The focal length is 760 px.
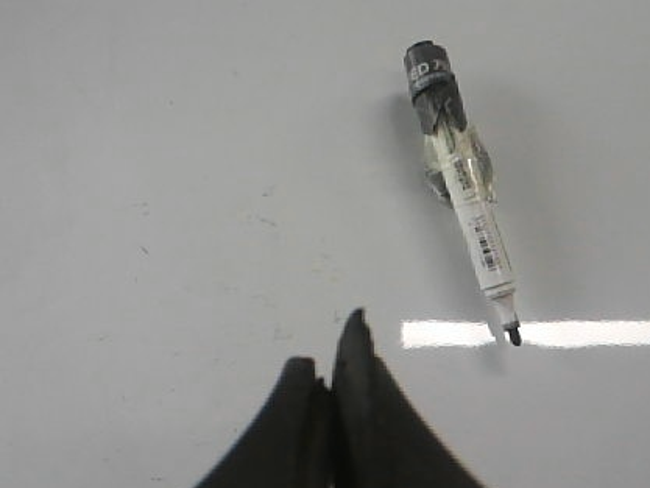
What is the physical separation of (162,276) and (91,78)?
10.3 centimetres

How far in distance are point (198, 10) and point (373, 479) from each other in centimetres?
32.4

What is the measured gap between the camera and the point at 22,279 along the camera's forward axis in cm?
34.8

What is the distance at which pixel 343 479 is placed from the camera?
0.331ft

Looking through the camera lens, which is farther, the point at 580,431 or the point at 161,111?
the point at 161,111

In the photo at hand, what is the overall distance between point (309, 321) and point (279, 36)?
0.451 ft

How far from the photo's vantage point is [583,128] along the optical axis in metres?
0.35

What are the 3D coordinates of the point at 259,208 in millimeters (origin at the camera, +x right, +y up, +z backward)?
(-30, 16, -350)

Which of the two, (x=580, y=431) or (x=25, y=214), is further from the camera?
(x=25, y=214)

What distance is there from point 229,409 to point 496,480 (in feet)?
0.38

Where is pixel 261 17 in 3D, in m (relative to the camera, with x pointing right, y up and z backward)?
(-0.031, 0.109, -0.368)

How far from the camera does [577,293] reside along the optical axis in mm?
335

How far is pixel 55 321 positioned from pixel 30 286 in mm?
20

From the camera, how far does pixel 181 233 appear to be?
1.146 ft

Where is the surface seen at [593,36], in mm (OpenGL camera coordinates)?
(126, 97, -357)

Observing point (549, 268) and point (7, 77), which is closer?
point (549, 268)

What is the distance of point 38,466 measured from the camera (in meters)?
0.33

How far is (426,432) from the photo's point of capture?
9.6 cm

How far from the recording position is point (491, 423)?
0.33 meters

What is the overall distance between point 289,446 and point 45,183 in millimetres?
297

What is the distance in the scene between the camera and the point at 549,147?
0.35m
